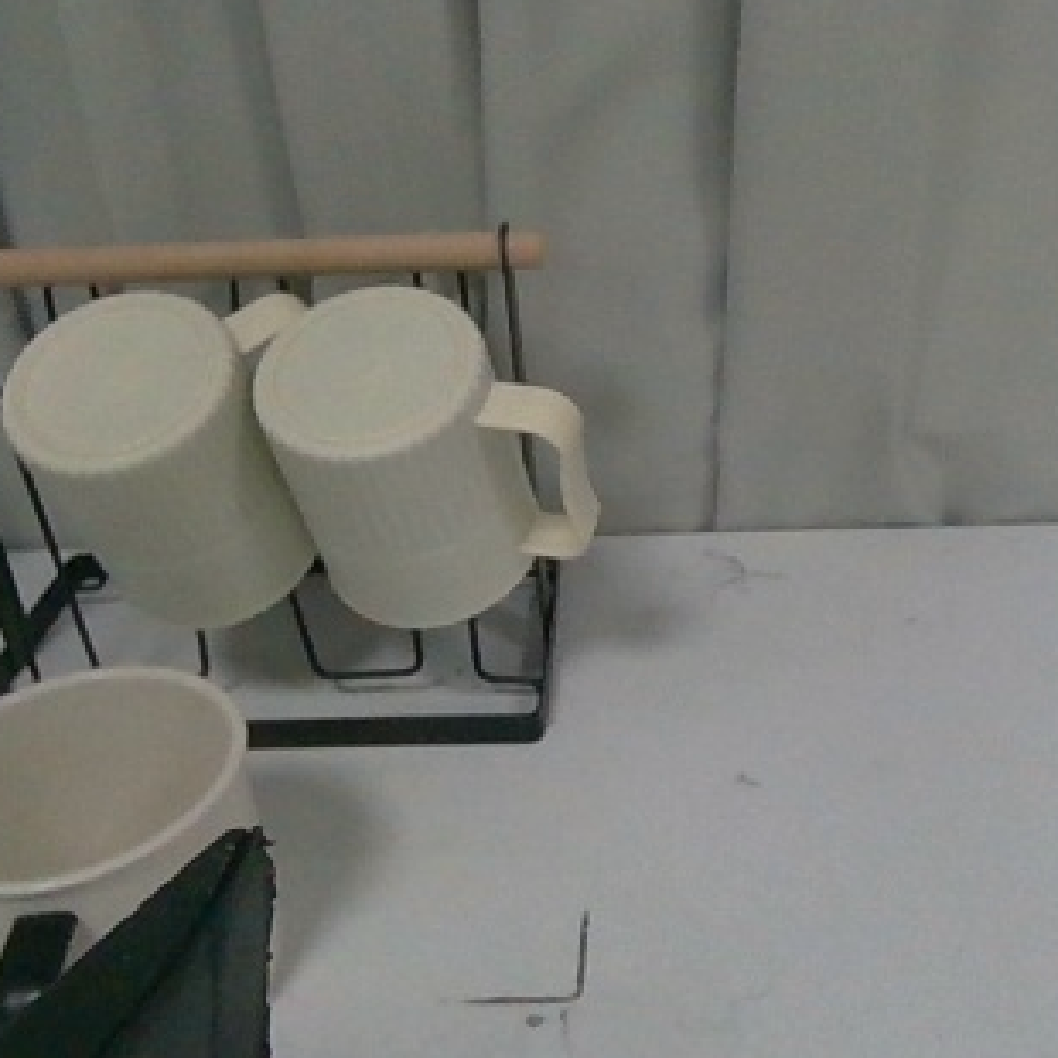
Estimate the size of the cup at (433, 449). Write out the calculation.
Physical size: about 11.6 cm
Edges: (362, 292), (500, 597)
Apparent size = sqrt((500 - 362)^2 + (597 - 292)^2) = 335 px
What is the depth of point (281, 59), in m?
0.490
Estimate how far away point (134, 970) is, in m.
0.082
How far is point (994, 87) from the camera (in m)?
0.512
